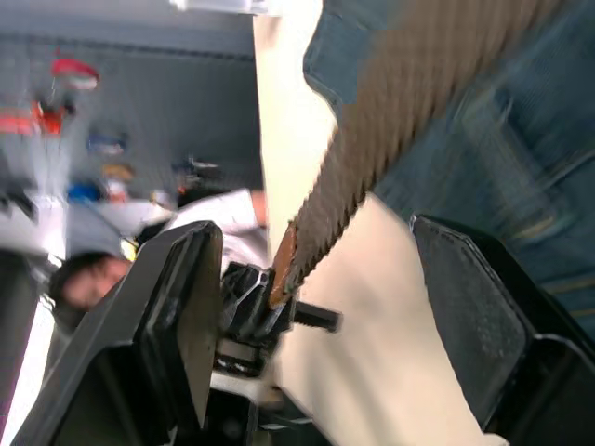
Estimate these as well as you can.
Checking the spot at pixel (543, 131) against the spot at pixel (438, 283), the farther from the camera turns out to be the spot at pixel (543, 131).
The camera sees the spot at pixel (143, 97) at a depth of 34.2 in.
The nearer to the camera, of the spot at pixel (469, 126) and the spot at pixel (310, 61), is the spot at pixel (469, 126).
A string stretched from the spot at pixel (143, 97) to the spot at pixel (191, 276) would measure 36.4 in.
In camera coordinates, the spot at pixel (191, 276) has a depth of 2.7 in.
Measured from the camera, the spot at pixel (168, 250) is 2.9 in away.
